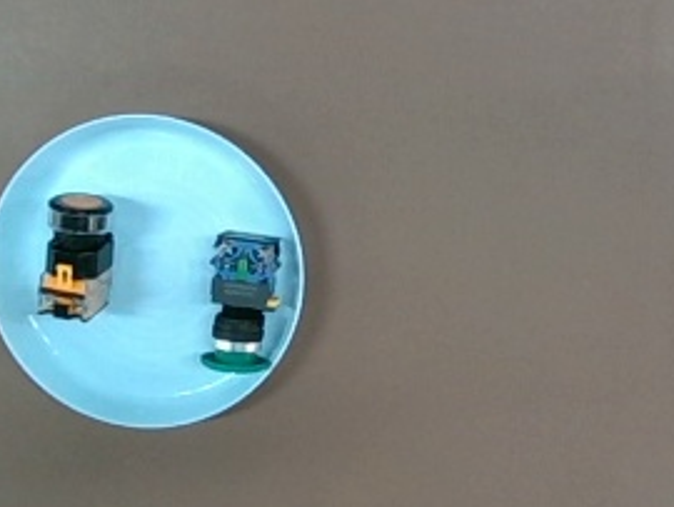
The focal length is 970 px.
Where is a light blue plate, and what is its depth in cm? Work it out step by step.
Pixel: (128, 368)
Endpoints: (144, 116), (144, 425)
Size in pixels = 425 − 116 = 309 px
Actual size ≈ 18.2 cm
Distance = focal length × actual size ÷ size in pixels = 970 × 18.2 ÷ 309 = 57.1 cm
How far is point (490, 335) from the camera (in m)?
0.581
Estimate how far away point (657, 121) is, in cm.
56.6
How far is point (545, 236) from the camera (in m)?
0.574
